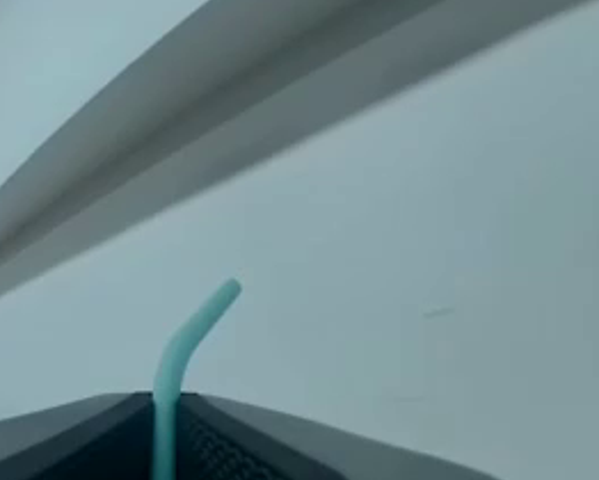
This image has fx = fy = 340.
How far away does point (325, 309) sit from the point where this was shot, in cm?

44.3

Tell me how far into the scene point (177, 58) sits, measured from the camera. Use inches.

16.7

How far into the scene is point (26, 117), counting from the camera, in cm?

50.4

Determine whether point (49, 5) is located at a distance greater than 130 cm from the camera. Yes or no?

No.

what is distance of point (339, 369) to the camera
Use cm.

42.9

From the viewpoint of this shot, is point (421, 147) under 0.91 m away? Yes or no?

Yes.

